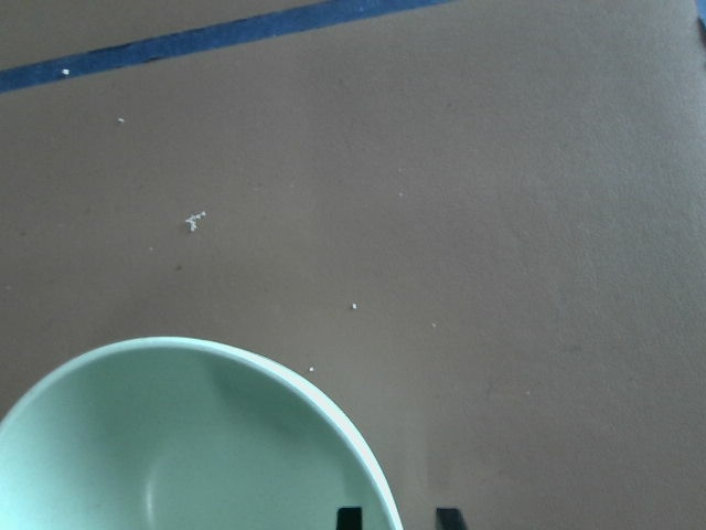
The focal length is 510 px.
Tell which is farther away: the spot at pixel (172, 161) or the spot at pixel (623, 345). Answer in a sentence. I'd go with the spot at pixel (172, 161).
Say the depth of the spot at pixel (204, 301). Answer in a sentence. It's about 20.4 centimeters away.
Straight-line distance, the spot at pixel (204, 301) to the spot at pixel (665, 340)? Tell me briefly. Roughly 17.0 centimeters.
